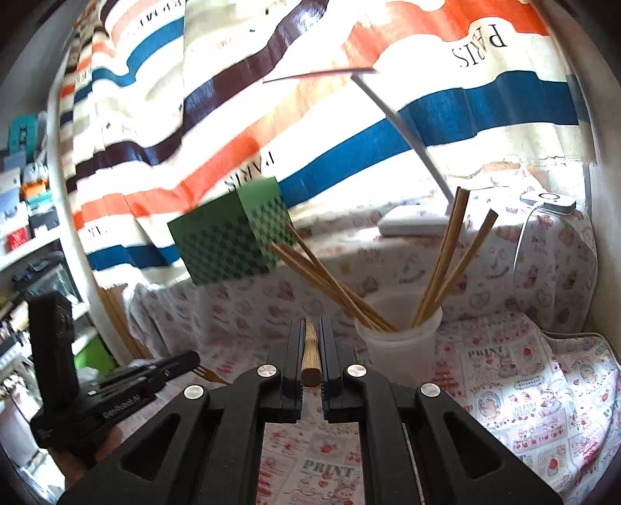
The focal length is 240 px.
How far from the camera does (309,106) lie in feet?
1.148

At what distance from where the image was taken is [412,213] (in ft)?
1.028

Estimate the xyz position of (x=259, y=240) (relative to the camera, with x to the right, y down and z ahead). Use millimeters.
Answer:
(-73, -31, 334)

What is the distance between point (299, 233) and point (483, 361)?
38.0 centimetres

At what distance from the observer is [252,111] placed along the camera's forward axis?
38.2cm

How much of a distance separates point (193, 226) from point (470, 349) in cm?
45.1

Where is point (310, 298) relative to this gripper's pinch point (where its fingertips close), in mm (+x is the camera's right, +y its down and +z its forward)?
(-1, 21, 242)

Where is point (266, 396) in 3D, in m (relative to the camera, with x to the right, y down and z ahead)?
(-0.014, 0.044, 0.068)

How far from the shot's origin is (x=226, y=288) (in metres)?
0.415

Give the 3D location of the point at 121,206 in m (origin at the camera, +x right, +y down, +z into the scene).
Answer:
(-0.460, -0.135, 0.434)

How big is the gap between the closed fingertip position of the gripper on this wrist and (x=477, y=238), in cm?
14.7

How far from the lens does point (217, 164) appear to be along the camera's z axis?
40.7 cm

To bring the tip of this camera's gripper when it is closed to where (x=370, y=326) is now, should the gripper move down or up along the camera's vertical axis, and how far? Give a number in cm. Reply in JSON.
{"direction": "down", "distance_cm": 2.9}

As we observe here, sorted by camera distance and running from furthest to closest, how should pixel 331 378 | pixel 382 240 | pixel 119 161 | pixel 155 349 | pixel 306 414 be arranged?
pixel 155 349, pixel 119 161, pixel 382 240, pixel 306 414, pixel 331 378

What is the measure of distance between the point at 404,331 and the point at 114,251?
699mm

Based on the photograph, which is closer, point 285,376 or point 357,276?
point 285,376

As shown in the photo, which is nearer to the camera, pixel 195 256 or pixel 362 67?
pixel 362 67

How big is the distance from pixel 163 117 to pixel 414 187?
552 mm

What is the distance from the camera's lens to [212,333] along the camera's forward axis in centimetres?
47.9

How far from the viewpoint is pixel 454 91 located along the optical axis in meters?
0.185

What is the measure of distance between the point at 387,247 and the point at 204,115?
37.5 cm

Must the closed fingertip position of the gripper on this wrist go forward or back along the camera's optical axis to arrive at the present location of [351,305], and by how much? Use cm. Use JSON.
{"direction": "forward", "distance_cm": 10.6}

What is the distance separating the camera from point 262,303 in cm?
40.4

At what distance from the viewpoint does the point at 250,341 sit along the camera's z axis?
444mm

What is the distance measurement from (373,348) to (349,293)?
0.064m

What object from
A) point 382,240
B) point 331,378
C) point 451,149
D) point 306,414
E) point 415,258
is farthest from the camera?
point 382,240

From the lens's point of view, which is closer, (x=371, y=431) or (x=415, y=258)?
(x=371, y=431)
